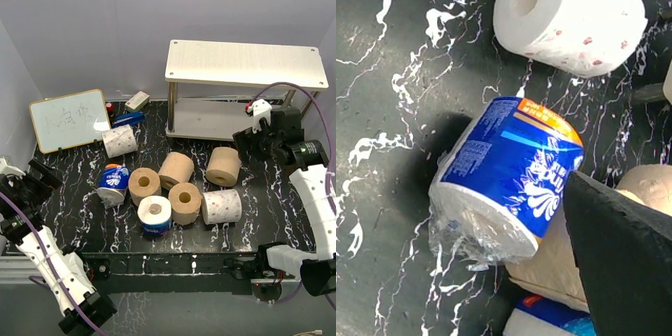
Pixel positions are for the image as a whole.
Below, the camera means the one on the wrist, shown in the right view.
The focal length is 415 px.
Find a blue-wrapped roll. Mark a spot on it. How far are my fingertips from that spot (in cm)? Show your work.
Where the fingertips would meet: pixel (438, 176), depth ≈ 14.9 cm
Blue-wrapped roll: pixel (509, 174), depth ≈ 32.3 cm
Forward = object depth - fingertip depth = 32.3 - 14.9 = 17.4 cm
Right of the fingertips ≈ 5.3 cm
Down from the fingertips ≈ 2.0 cm
Straight-line distance = sqrt(forward^2 + right^2 + down^2) = sqrt(17.4^2 + 5.3^2 + 2.0^2) = 18.3 cm
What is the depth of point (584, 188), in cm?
12.5
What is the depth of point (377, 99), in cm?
37.2
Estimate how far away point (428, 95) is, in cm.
40.0
